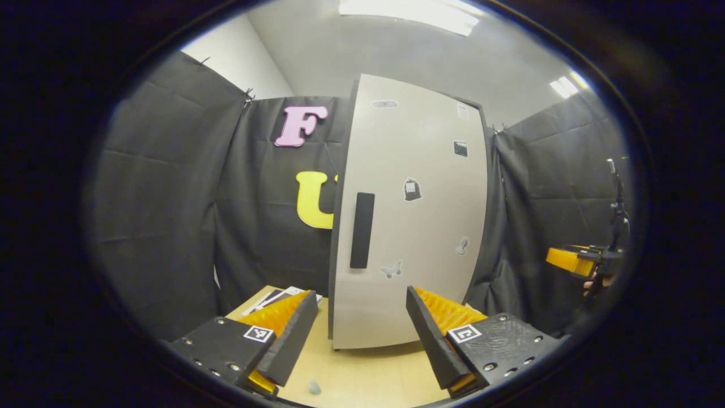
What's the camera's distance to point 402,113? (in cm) 39.3 cm.
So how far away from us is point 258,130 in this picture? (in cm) 90.4 cm.
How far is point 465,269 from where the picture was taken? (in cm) 40.9 cm.
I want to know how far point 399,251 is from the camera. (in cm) 39.4 cm.
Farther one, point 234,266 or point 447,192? Point 234,266.
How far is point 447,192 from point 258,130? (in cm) 110.2 cm.
